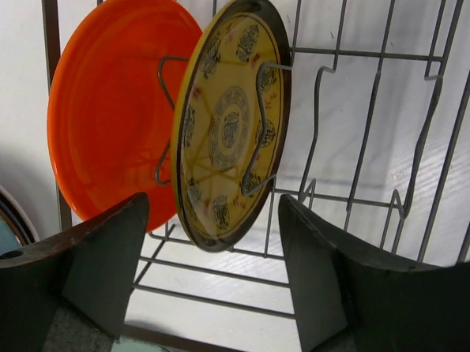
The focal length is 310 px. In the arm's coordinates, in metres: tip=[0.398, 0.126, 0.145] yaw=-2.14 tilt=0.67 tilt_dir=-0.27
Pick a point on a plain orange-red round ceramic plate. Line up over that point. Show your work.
Plain orange-red round ceramic plate: at (110, 116)
Where the gripper would land: (237, 169)
Offset right in the image ≈ -0.063 m
Offset up in the image ≈ 0.038 m
Image right, in the arm's axes = (cos(yaw), sin(yaw)) = (cos(-2.14), sin(-2.14)) = (-0.539, -0.842)
Image up, in the arm's axes = (-sin(yaw), cos(yaw)) = (0.842, -0.539)
Move = offset right * image right + offset up * image up = -0.063 * (-0.539, -0.842) + 0.038 * (0.842, -0.539) = (0.066, 0.033) m
New position = tip + move = (0.398, 0.126) + (0.066, 0.033) = (0.464, 0.159) m
Distance to move = sqrt(0.066^2 + 0.033^2) = 0.074 m
Lined up to begin with (within 0.02 m)? 0.074 >= 0.02, so no
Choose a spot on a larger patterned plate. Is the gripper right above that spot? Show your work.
Larger patterned plate: at (218, 130)
Where the gripper would land: (237, 169)
Offset right in the image ≈ -0.008 m
Offset up in the image ≈ 0.028 m
Image right, in the arm's axes = (cos(yaw), sin(yaw)) = (cos(-2.14), sin(-2.14)) = (-0.539, -0.842)
Image up, in the arm's axes = (-sin(yaw), cos(yaw)) = (0.842, -0.539)
Move = offset right * image right + offset up * image up = -0.008 * (-0.539, -0.842) + 0.028 * (0.842, -0.539) = (0.028, -0.008) m
New position = tip + move = (0.398, 0.126) + (0.028, -0.008) = (0.426, 0.118) m
Distance to move = sqrt(0.028^2 + (-0.008)^2) = 0.029 m
Lined up (within 0.02 m)? 0.029 >= 0.02, so no
